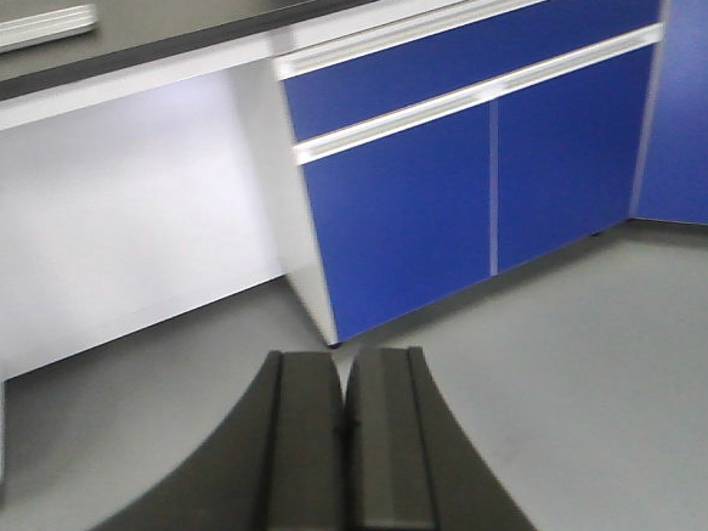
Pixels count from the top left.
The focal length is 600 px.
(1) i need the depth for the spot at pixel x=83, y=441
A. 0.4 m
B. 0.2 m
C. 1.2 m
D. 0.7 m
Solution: C
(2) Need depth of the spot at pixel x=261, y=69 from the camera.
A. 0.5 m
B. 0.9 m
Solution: B
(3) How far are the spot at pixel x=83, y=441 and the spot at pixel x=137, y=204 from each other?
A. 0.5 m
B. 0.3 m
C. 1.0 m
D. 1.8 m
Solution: A
